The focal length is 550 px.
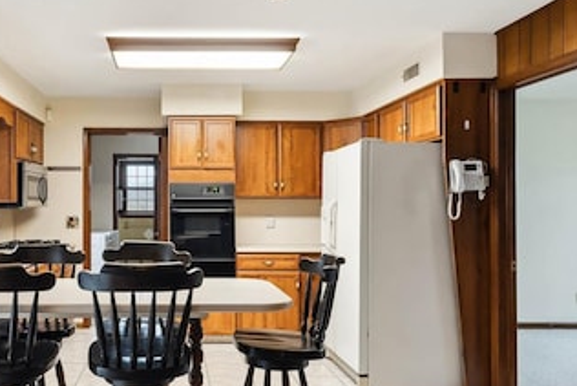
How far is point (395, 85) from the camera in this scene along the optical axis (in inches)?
186

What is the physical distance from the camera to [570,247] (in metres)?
6.38

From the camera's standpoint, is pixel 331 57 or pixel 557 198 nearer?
pixel 331 57

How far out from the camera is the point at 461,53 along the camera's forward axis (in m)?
3.93

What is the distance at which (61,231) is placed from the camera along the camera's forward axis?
17.3 ft

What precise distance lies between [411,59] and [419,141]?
659mm

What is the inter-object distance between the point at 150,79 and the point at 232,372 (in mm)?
2554

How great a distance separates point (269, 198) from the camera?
18.6ft

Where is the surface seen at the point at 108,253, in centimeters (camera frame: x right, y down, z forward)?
(-92, 31, 268)

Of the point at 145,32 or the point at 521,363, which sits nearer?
the point at 145,32

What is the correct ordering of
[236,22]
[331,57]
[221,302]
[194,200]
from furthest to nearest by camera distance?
[194,200] > [331,57] > [236,22] > [221,302]

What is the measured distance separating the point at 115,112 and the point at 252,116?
1.39m

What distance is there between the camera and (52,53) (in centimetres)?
382

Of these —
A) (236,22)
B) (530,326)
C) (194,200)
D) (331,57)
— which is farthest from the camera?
(530,326)

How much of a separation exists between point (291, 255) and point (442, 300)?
1.61 metres

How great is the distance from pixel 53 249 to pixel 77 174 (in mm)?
2780

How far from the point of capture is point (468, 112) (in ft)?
13.0

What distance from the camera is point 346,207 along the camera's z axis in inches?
165

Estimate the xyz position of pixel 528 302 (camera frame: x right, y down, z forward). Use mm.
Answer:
(2399, 1145, 6325)

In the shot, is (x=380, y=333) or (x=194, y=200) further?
(x=194, y=200)

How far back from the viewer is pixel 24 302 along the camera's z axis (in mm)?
2143

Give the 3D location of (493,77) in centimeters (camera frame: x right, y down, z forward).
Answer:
(128, -74, 397)

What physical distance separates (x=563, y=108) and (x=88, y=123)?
16.2 ft
